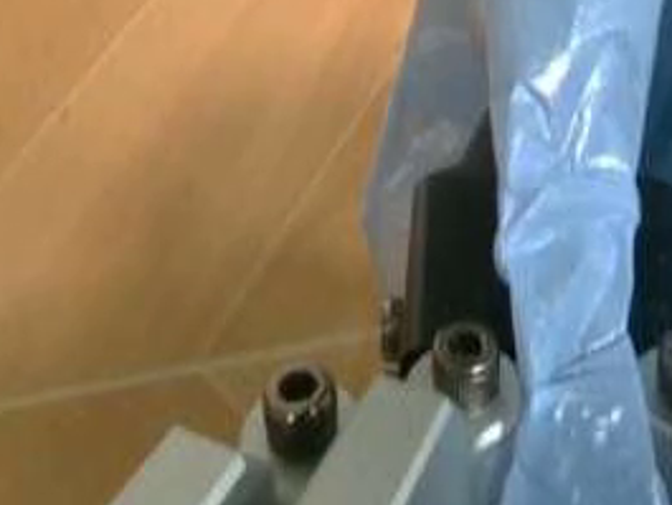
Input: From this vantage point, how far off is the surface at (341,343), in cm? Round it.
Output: About 47cm.
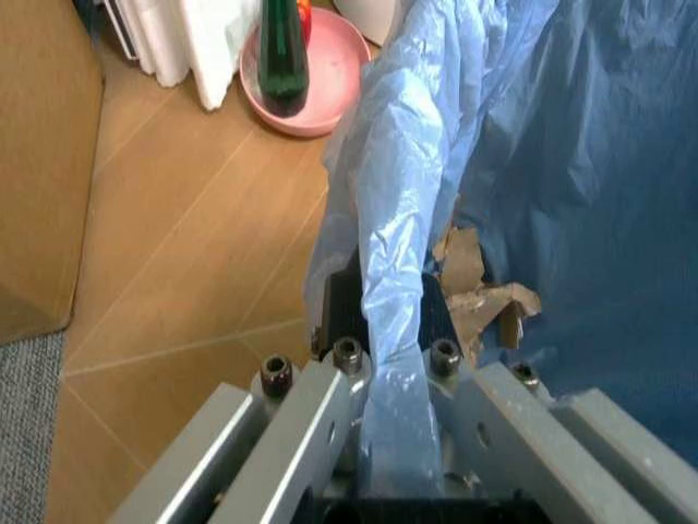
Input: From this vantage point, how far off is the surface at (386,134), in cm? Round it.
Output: About 11cm.
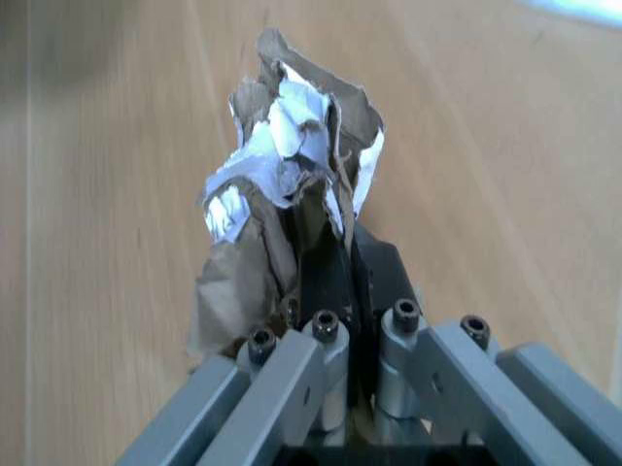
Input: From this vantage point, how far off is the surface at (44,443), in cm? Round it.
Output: About 20cm.
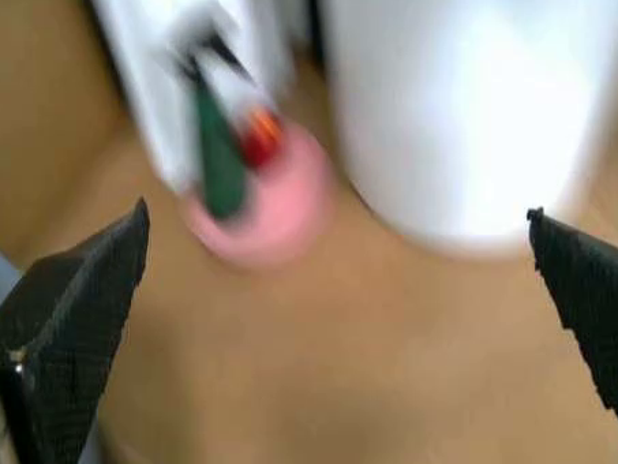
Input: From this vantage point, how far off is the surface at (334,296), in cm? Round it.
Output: About 56cm.
